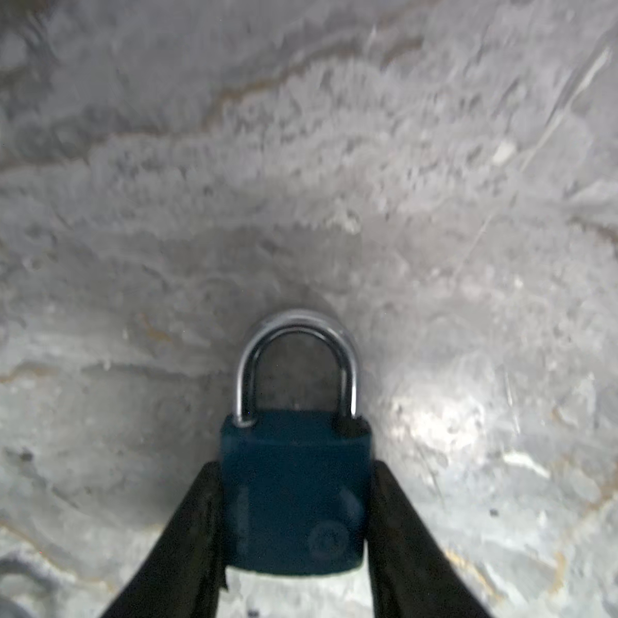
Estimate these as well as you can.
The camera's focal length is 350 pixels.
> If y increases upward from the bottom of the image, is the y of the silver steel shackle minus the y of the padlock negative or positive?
positive
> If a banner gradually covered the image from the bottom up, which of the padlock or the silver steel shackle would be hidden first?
the padlock
